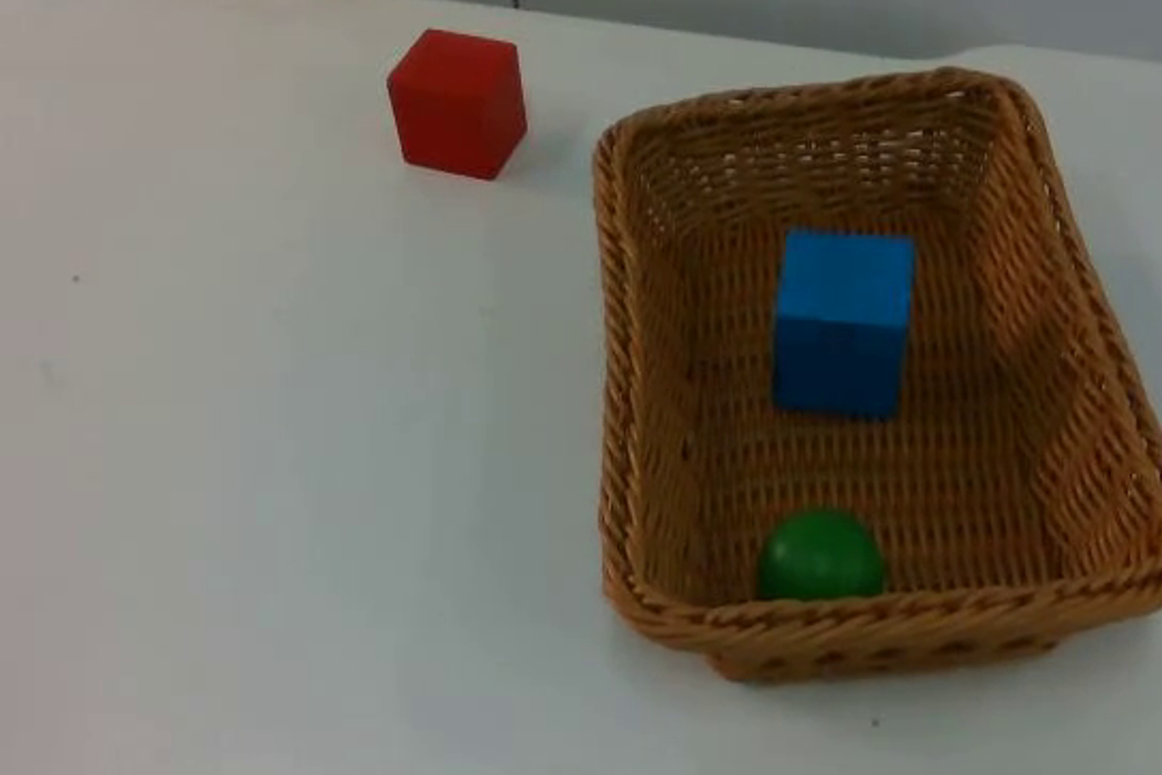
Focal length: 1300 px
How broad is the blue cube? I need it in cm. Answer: 5
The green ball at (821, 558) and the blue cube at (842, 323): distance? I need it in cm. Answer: 10
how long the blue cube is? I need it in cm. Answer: 7
